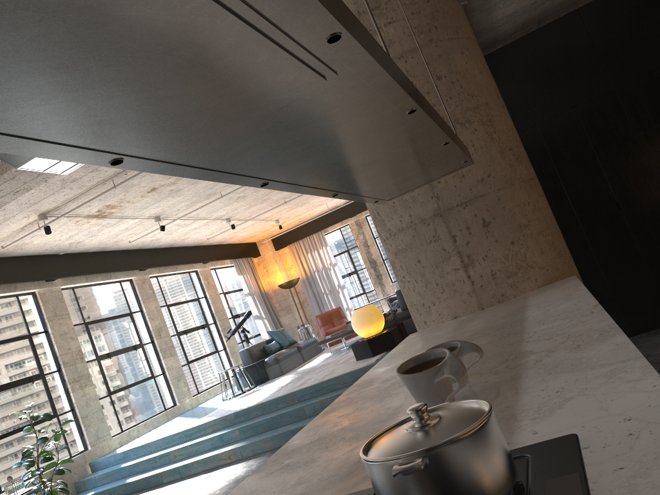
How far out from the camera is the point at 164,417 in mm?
10154

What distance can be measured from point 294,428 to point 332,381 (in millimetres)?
827

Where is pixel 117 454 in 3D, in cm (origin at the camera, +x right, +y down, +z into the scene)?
(-304, 297, 819)

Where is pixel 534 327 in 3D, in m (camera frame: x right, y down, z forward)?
(0.73, 0.28, 2.04)

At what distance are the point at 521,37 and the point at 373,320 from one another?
12.9 feet

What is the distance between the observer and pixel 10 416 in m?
7.65

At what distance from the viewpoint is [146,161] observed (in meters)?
1.18

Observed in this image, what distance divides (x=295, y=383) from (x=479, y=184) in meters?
5.49

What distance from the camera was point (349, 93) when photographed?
1.25 m

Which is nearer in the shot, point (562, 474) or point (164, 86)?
point (562, 474)

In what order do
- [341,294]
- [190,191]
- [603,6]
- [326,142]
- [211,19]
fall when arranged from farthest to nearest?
[341,294] > [190,191] > [603,6] > [326,142] > [211,19]

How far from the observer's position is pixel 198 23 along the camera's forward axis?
75cm

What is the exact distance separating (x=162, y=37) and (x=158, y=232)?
999 cm

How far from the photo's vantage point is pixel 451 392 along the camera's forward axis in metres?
1.35

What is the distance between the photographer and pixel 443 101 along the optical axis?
10.9 feet

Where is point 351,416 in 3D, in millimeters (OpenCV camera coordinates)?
(66, 518, 1755)

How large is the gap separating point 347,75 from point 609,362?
83cm

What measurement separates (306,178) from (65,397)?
810cm

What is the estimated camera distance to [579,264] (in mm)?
5410

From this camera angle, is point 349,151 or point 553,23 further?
point 553,23

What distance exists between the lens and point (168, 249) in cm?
1186

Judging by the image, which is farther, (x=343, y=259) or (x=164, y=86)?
(x=343, y=259)

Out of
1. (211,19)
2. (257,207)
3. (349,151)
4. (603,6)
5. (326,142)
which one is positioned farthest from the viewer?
(257,207)
